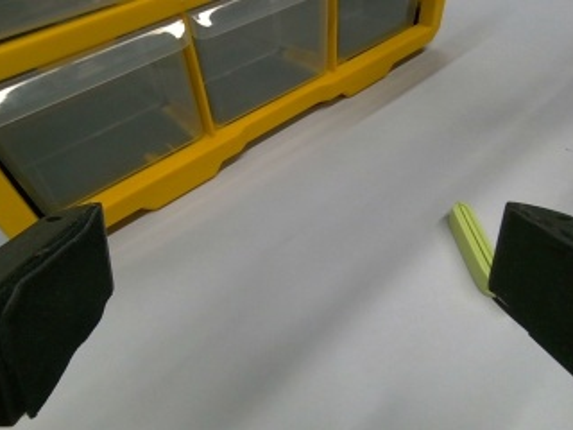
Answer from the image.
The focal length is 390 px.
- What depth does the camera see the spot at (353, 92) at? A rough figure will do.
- About 337 mm.
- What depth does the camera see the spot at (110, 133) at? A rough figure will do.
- About 225 mm.
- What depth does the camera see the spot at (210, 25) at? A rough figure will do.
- About 220 mm.
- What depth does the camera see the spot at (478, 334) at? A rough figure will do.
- About 185 mm.
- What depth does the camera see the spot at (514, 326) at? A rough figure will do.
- About 186 mm.
